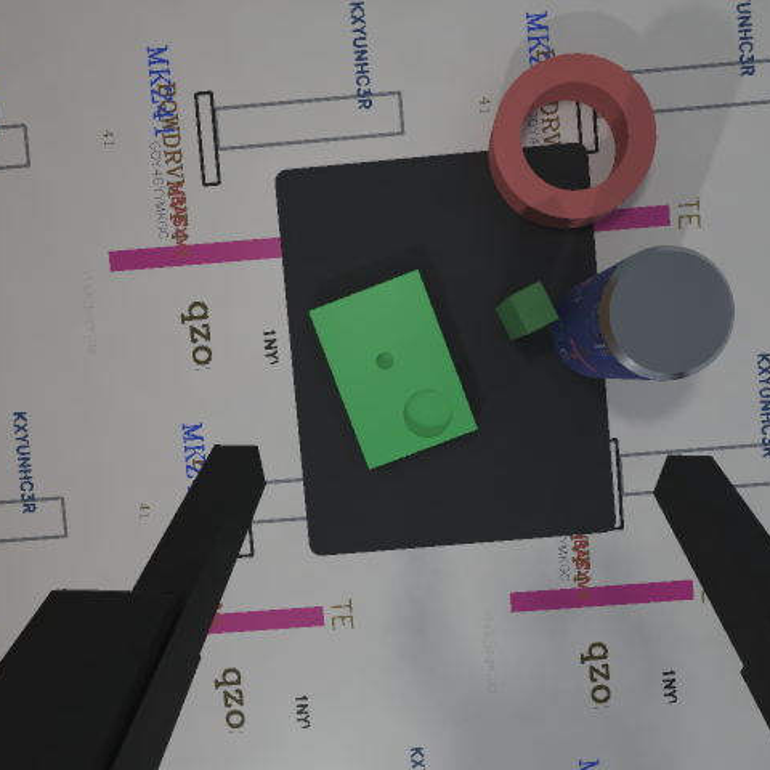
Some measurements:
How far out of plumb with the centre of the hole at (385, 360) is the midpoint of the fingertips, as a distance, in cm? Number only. 4.9
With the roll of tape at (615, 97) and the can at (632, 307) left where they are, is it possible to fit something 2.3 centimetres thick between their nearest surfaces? Yes
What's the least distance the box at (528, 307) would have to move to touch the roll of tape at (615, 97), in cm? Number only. 5.5
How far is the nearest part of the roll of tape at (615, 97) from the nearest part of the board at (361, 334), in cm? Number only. 8.6
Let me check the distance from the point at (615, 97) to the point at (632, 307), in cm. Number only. 18.2
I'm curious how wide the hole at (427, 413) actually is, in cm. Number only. 3.6
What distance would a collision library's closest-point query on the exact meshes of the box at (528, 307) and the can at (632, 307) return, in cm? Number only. 0.9
